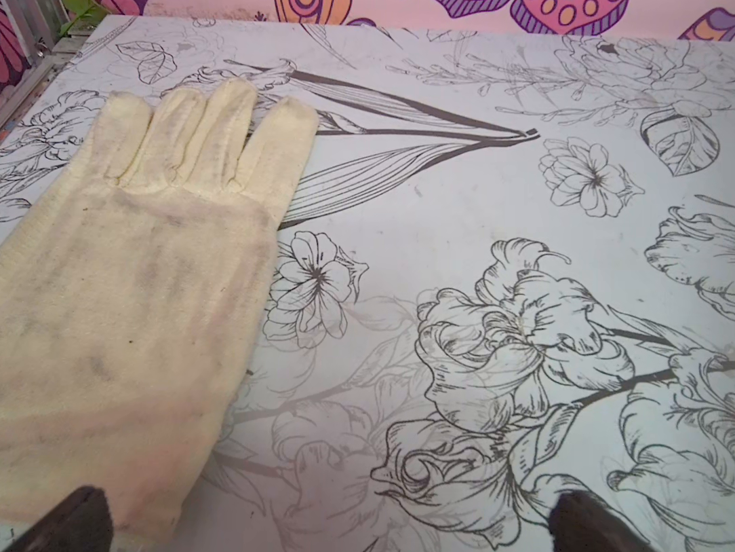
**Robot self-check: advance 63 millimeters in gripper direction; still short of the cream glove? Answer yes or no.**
Yes.

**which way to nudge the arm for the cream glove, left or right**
left

